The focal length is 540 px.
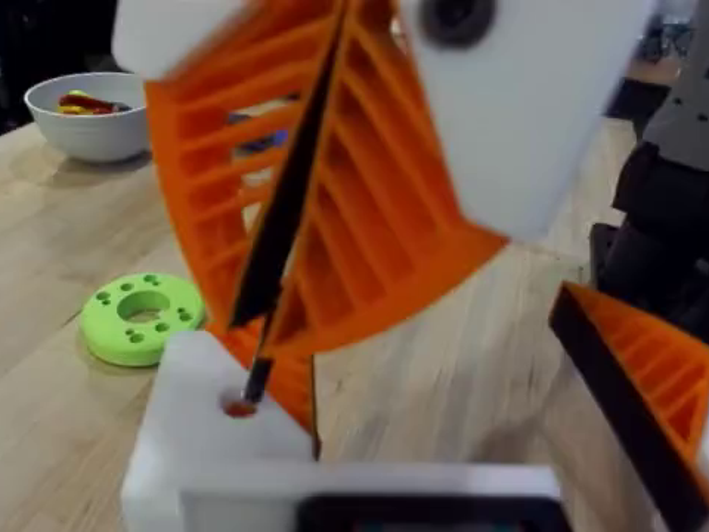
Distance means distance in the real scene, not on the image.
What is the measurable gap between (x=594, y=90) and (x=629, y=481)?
0.328 meters

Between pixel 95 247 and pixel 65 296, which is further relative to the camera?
pixel 95 247

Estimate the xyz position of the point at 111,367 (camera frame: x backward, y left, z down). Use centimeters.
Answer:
(-36.3, 17.0, 7.1)

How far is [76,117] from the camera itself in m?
0.531

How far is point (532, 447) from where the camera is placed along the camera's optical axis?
353mm

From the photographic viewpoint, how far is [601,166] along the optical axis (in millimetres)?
739

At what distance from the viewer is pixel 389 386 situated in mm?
380

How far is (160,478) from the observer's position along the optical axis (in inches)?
4.23

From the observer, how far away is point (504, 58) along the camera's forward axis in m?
0.090

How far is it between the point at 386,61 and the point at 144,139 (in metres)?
0.561

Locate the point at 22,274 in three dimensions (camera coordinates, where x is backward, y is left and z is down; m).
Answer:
(-0.433, 0.281, 0.007)

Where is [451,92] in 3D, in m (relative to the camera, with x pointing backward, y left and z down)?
(-0.095, -0.016, -0.030)

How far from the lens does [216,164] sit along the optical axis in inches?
5.10

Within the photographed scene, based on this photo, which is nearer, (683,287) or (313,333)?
(313,333)

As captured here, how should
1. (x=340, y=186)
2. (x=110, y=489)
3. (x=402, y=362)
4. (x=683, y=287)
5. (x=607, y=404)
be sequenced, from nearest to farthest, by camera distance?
(x=340, y=186), (x=607, y=404), (x=110, y=489), (x=402, y=362), (x=683, y=287)

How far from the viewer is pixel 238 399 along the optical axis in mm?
161

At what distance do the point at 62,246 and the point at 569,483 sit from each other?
1.454ft

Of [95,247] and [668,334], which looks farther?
[95,247]

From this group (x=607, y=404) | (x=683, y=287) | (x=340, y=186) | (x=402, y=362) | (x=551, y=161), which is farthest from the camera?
(x=683, y=287)

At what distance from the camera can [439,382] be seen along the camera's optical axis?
39.0 cm

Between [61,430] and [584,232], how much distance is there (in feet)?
1.701

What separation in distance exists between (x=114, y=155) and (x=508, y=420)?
48.7 cm

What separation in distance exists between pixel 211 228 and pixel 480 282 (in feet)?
1.289
